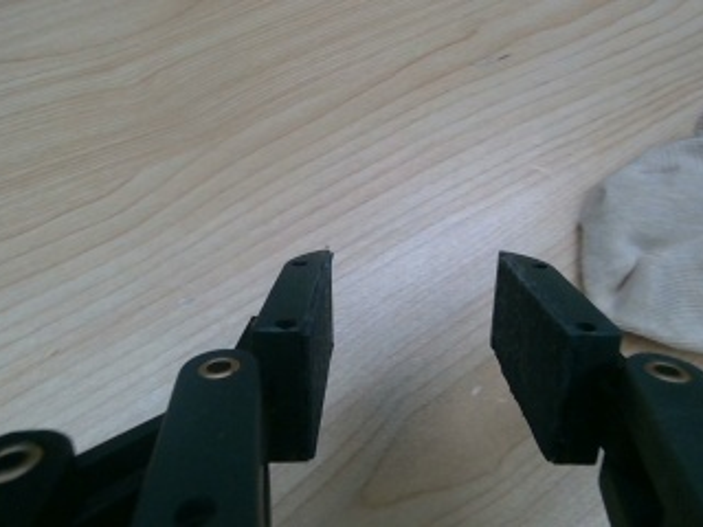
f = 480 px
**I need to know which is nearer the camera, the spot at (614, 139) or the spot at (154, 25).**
The spot at (614, 139)

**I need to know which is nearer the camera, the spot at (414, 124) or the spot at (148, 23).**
The spot at (414, 124)

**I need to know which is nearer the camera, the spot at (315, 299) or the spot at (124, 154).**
The spot at (315, 299)

